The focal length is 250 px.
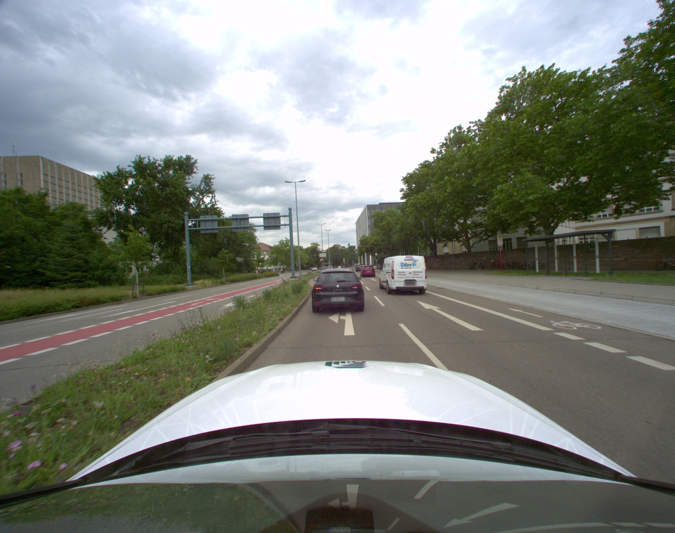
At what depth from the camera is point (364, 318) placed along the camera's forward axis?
724 cm

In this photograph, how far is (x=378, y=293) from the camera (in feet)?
45.0

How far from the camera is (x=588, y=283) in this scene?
38.1ft

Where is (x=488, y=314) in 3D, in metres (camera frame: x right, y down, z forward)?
(4.35, 1.45, 7.50)

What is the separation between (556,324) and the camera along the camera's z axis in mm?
5980

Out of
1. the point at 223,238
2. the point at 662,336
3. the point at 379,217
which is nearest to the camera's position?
the point at 662,336

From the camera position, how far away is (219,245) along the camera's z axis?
166ft

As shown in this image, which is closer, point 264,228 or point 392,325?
point 392,325

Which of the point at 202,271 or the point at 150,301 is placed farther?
the point at 202,271

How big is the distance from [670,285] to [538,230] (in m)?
22.4

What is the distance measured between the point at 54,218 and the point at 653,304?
4975 centimetres

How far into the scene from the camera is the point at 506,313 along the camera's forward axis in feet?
24.6

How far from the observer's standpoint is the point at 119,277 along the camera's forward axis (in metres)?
26.7

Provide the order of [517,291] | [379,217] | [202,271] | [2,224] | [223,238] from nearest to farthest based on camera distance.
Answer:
1. [517,291]
2. [2,224]
3. [202,271]
4. [223,238]
5. [379,217]

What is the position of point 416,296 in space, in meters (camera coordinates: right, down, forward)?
(3.53, 1.48, 12.07)

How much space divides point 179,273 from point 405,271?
110 feet

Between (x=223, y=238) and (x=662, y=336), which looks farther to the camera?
(x=223, y=238)

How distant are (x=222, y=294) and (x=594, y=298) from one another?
19.8 meters

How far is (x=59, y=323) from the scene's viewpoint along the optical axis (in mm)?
10285

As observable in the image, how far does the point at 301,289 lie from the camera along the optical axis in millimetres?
12837

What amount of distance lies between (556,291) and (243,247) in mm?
57640

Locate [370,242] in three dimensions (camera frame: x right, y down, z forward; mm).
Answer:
(6825, -5226, 60589)

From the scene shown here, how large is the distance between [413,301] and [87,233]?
40478 mm
